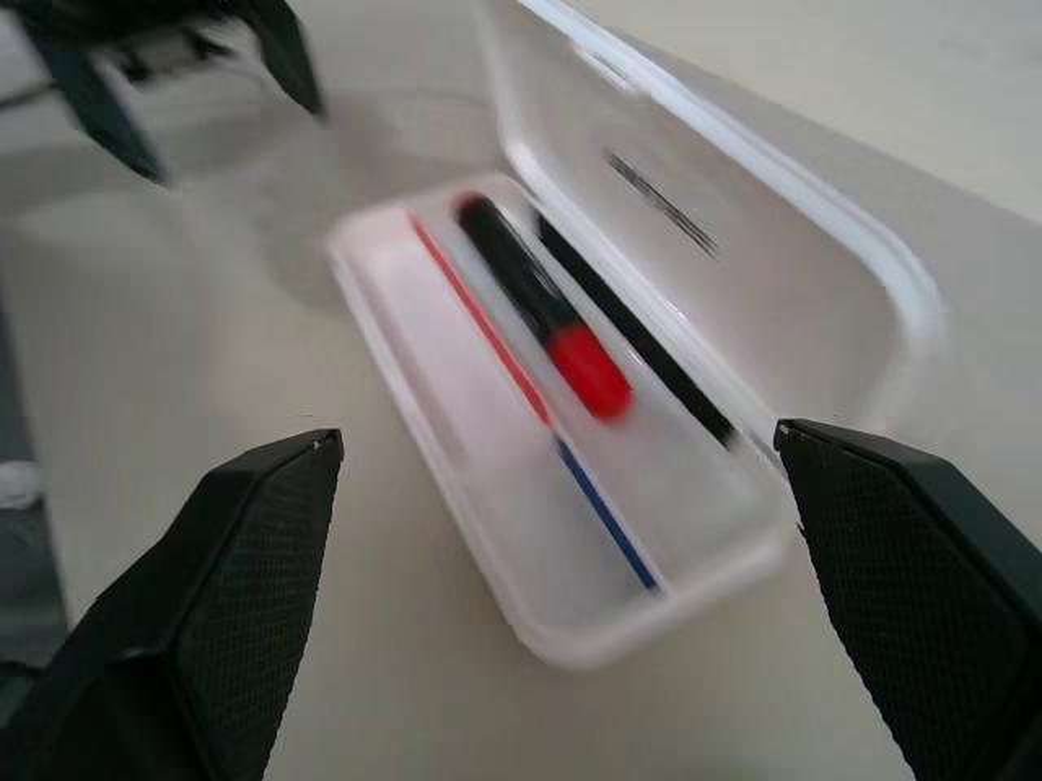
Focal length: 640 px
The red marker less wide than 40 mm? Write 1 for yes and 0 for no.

1

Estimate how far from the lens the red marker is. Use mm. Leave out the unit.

234

